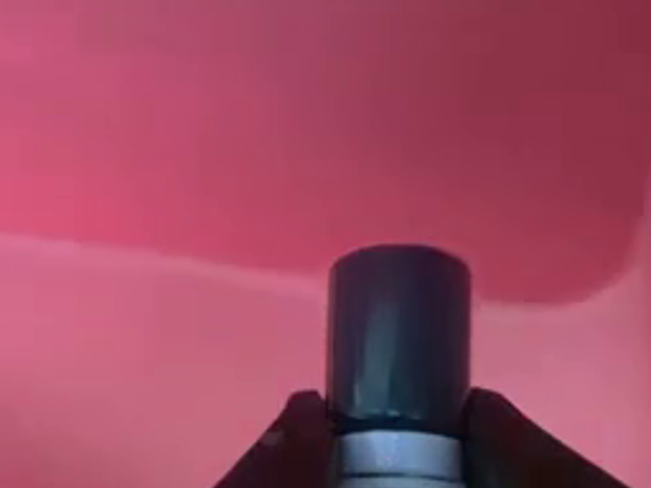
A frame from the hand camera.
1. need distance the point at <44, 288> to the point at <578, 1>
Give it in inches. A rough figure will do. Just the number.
5
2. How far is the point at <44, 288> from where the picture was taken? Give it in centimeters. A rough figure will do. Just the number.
18
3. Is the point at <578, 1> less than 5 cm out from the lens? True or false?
False
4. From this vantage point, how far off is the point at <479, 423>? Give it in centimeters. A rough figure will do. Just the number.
9
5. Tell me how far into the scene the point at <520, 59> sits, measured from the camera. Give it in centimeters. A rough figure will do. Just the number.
12
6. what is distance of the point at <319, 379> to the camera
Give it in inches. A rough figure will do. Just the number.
7
